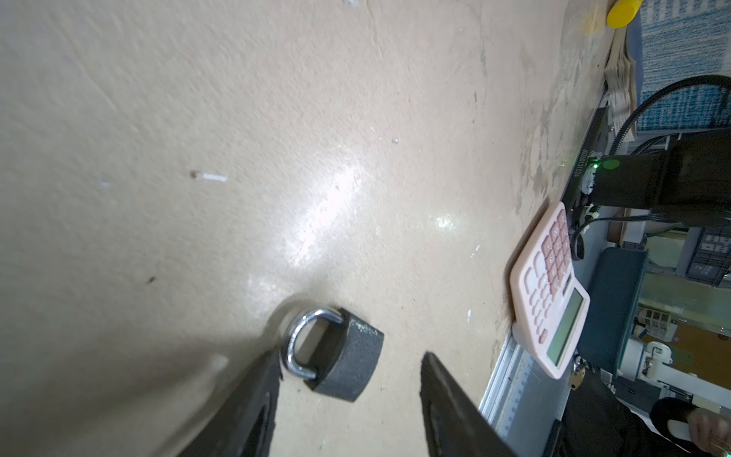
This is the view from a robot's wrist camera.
How much farther into the scene does the spot at pixel [649, 125] lie than the dark grey padlock at pixel [347, 358]?
42.9 centimetres
farther from camera: the spot at pixel [297, 256] than the spot at pixel [574, 129]?
no
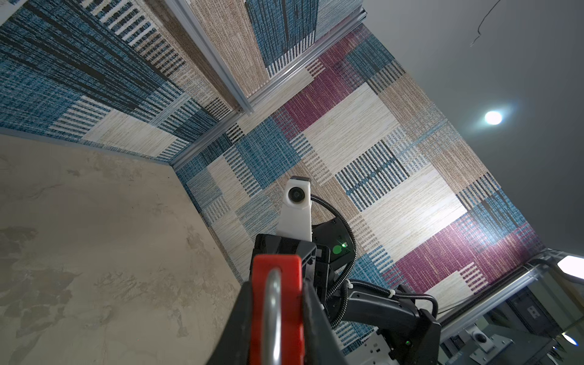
How much farther into the scene does the spot at pixel [178, 349] lie than the red padlock at pixel [277, 284]?
33.0 centimetres
farther from camera: the spot at pixel [191, 345] than the spot at pixel [344, 228]?
yes
